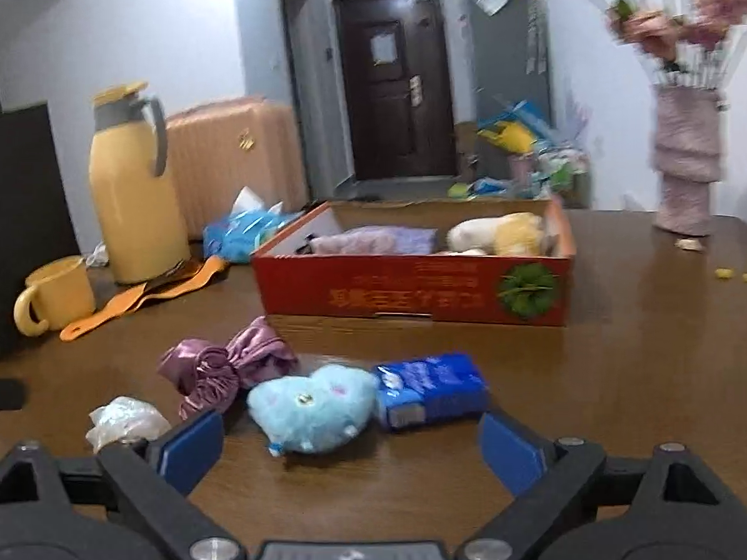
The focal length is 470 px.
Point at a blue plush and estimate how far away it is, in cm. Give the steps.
Pixel: (315, 408)
Opposite edges: (259, 427), (377, 395)
Size in pixels = √((377 - 259)² + (427 - 395)²) = 122 px
Physical size ≈ 8.3 cm
Depth = focal length × physical size / size in pixels = 470 × 8.3 / 122 = 32.0 cm
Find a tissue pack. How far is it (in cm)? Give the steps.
Pixel: (430, 389)
Opposite edges: (377, 399), (485, 383)
Size in pixels = √((485 - 377)² + (399 - 383)²) = 109 px
Physical size ≈ 7.7 cm
Depth = focal length × physical size / size in pixels = 470 × 7.7 / 109 = 33.2 cm
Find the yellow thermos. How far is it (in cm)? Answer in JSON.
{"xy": [137, 192], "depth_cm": 63.6}
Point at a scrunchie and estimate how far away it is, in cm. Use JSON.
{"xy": [224, 364], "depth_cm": 35.1}
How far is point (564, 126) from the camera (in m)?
2.439
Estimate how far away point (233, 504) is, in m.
0.271
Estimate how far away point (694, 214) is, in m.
0.583
